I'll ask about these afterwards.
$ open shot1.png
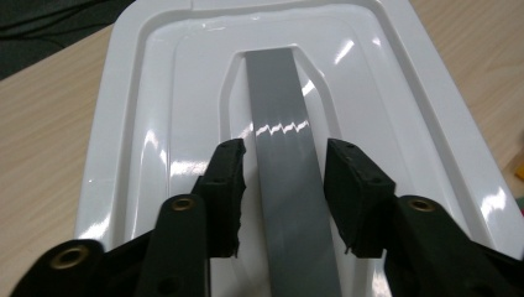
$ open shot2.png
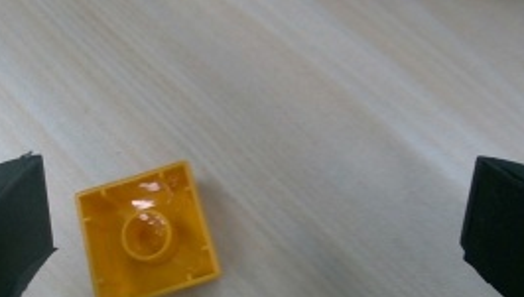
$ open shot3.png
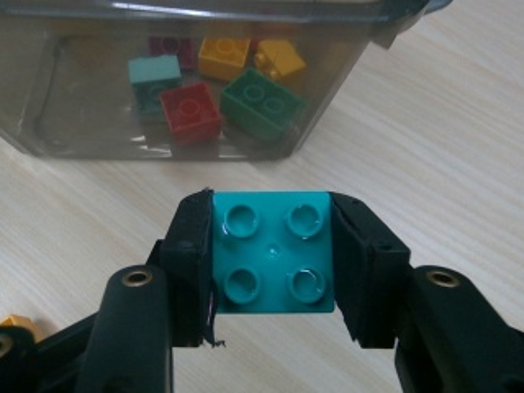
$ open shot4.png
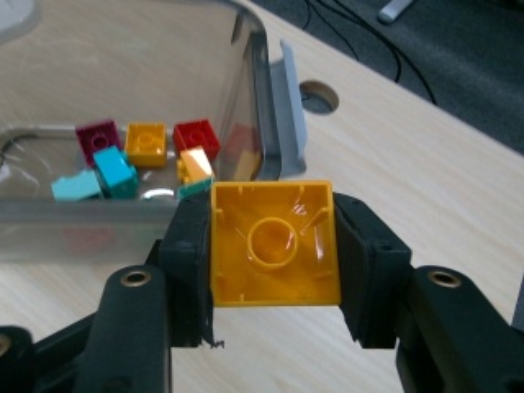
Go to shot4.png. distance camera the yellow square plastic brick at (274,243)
8.7 centimeters.
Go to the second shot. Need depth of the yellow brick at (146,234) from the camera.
11.8 centimeters.
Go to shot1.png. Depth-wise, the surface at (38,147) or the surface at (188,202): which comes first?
The surface at (188,202).
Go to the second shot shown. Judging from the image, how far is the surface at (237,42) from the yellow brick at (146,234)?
7.6 centimeters.
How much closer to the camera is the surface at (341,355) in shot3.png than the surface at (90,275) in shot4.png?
6.0 centimeters.
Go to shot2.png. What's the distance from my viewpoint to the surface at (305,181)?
14.0 centimeters.
